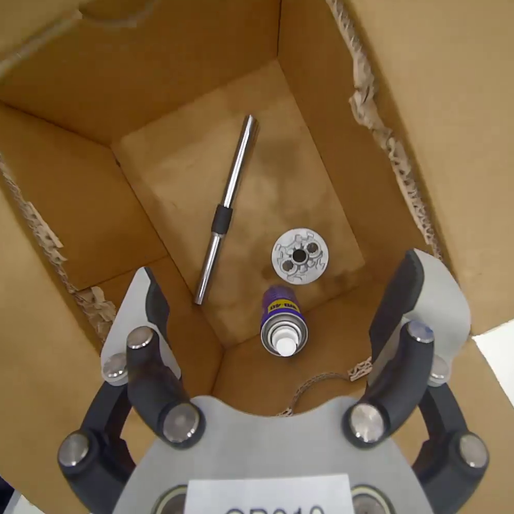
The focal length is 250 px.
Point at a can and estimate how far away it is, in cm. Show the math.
Position in the image: (283, 325)
Endpoints: (260, 321), (305, 321)
Span in pixels = 305 - 260 = 45 px
Actual span ≈ 4.1 cm
Depth = focal length · actual span / span in pixels = 250 · 4.1 / 45 = 22.8 cm
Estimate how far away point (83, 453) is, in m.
0.060
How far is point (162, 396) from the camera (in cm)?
6.7
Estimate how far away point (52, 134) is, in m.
0.198
